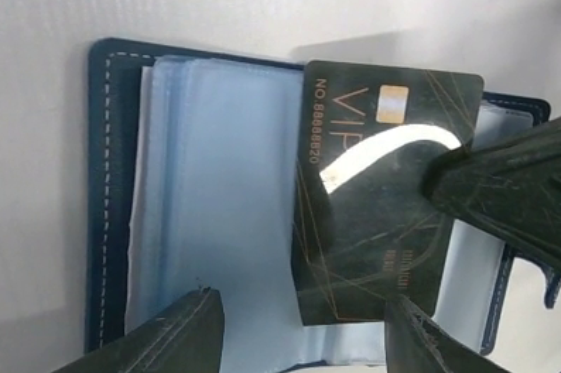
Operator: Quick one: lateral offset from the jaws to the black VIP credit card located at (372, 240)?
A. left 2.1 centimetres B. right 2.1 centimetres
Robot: B
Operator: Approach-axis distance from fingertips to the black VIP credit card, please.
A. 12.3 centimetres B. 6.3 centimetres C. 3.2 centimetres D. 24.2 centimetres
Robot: C
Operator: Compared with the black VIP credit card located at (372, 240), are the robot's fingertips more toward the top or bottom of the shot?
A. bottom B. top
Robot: A
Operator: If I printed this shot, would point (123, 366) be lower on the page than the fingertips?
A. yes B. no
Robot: A
